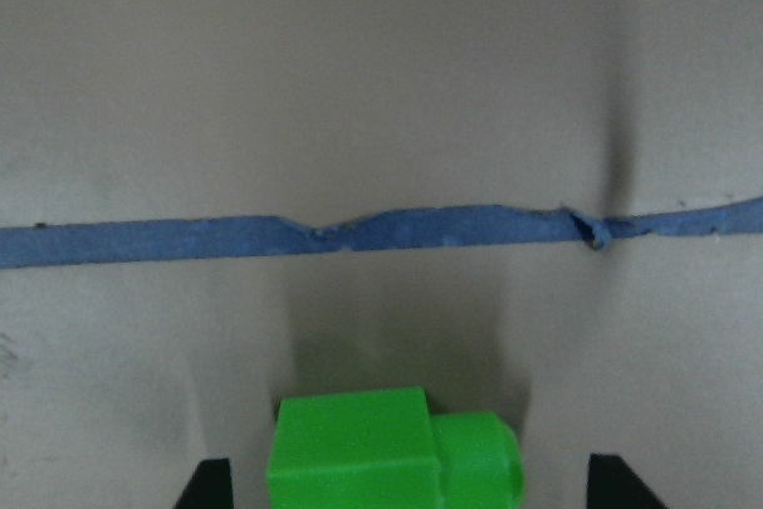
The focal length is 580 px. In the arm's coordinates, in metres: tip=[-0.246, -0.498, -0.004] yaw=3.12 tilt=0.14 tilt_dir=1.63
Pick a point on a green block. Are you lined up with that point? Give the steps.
Green block: at (378, 474)
Spot straight below the gripper: (406, 470)
Gap right in the picture ≈ -0.008 m
Gap up in the picture ≈ 0.020 m
Picture right, in the arm's axes = (cos(yaw), sin(yaw)) = (cos(3.12), sin(3.12)) = (-1.000, 0.022)
Picture up, in the arm's axes = (-sin(yaw), cos(yaw)) = (-0.022, -1.000)
Move = gap right × picture right + gap up × picture up = -0.008 × (-1.000, 0.022) + 0.020 × (-0.022, -1.000) = (0.008, -0.020) m
Goal = tip + move = (-0.246, -0.498) + (0.008, -0.020) = (-0.238, -0.518) m
Length of the move = √(0.008² + (-0.020)²) = 0.022 m
Lined up (within 0.02 m)? 0.022 ≥ 0.02, so no
